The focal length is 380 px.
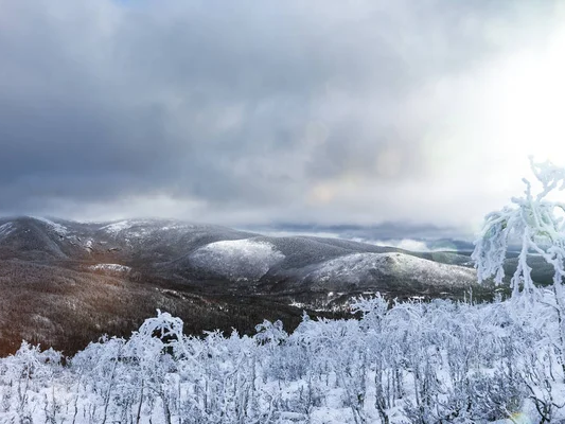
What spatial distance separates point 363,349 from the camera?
2064 centimetres

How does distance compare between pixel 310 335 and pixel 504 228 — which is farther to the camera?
pixel 310 335

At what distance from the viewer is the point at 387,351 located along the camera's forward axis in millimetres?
18613

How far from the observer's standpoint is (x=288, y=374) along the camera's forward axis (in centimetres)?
3202

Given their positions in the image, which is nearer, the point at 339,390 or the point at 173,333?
the point at 173,333

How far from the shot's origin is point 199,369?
1294cm

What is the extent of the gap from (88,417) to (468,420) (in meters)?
23.0

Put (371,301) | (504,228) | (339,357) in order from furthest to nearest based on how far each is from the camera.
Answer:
(371,301) → (339,357) → (504,228)

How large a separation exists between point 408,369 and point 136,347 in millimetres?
15549

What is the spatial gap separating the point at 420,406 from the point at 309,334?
21222mm

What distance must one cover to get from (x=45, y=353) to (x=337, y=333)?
121 ft

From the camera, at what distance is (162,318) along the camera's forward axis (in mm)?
12372

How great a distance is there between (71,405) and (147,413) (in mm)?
6821

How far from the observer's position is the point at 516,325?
20568 mm

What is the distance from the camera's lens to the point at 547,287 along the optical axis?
884 cm

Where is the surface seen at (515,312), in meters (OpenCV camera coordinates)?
(4.94, 2.13, 8.26)

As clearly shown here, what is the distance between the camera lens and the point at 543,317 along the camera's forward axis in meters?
8.25

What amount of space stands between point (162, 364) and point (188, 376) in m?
4.52

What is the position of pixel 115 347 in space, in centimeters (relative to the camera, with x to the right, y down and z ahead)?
(-862, 694, 1954)

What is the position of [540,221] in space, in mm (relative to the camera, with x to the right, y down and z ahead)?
(5084, 178, 7697)

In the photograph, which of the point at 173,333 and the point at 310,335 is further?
the point at 310,335

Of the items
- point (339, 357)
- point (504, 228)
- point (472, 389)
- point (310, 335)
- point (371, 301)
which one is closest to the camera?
point (504, 228)

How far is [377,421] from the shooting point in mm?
15610
